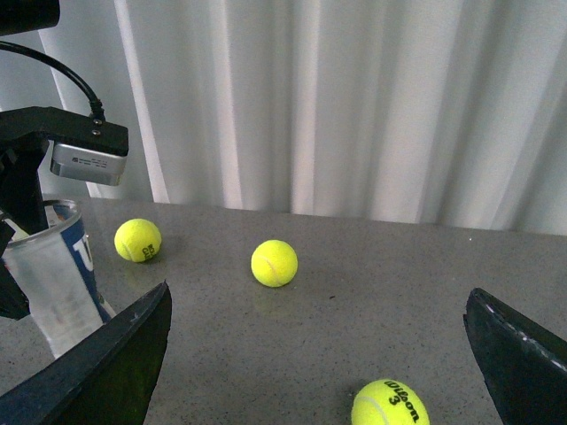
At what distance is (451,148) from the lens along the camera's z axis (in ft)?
2.096

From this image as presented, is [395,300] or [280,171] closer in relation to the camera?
[395,300]

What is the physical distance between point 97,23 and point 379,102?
0.494 metres

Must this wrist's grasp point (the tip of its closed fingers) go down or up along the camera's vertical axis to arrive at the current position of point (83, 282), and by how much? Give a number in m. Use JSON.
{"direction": "down", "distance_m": 0.031}

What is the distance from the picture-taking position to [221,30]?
55.1 cm

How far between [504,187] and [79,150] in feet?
2.187

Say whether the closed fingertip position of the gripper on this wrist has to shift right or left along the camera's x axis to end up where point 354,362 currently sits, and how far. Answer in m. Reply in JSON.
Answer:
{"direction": "right", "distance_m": 0.075}

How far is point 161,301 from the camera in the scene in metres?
0.092

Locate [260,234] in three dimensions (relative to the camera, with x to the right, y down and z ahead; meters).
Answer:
(-0.044, 0.032, 0.652)

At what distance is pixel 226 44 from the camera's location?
1.833 ft

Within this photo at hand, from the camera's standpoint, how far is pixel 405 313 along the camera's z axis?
479 millimetres

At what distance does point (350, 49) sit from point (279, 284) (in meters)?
0.383

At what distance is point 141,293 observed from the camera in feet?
1.664

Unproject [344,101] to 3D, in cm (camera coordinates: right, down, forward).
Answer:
(10.3, -19.7, 60.0)

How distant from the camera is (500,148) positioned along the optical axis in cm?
59.9

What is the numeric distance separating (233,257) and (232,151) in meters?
0.205

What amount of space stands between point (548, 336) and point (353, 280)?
0.468 meters

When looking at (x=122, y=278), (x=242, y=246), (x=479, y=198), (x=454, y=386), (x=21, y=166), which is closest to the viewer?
(x=21, y=166)

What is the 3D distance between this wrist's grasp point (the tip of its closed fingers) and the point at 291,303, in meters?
0.406

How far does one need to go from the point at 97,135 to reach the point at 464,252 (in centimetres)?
58.9

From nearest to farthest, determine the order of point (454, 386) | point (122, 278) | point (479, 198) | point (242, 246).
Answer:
point (454, 386) → point (122, 278) → point (242, 246) → point (479, 198)

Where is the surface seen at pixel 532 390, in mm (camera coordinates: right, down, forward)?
(54, 38, 76)

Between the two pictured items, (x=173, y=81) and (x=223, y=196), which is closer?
(x=173, y=81)

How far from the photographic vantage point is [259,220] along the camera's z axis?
27.37 inches

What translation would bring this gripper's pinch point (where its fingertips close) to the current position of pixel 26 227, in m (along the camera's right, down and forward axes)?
(-0.198, -0.014, 0.158)

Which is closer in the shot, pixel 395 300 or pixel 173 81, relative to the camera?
pixel 395 300

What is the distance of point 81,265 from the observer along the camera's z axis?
0.920ft
